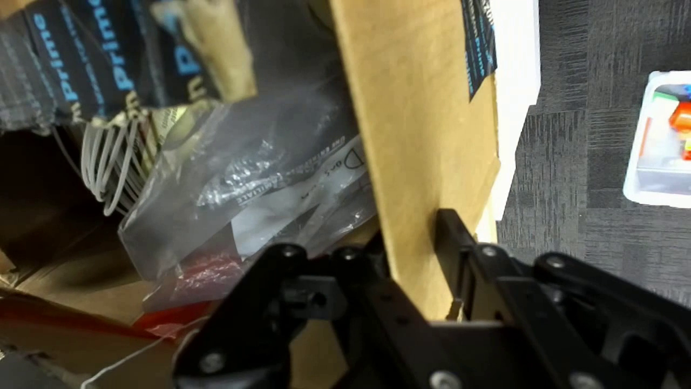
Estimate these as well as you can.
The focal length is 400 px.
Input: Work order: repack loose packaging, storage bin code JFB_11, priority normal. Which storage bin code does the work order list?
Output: The work order lists storage bin code JFB_11.
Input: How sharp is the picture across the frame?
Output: The picture is uneven in sharpness, with the cardboard and tape at the upper left looking blurry.
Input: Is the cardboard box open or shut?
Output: The cardboard box is open, so the things inside it can be seen.
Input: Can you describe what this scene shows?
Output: A black gripper is positioned around the edge of a cardboard box that holds clear plastic packaging and a bundle of pale cable. Black tape with blue lettering is stuck to the cardboard. To the right, a white plastic container with colorful items sits on a grey patterned floor.
Input: From where this photo was taken, how far away is point (x=634, y=74)?
Output: 42 in
Input: Estimate the extra distance from the camera to point (x=558, y=228) compared with the plastic tub at (x=658, y=189).
Output: 11 in
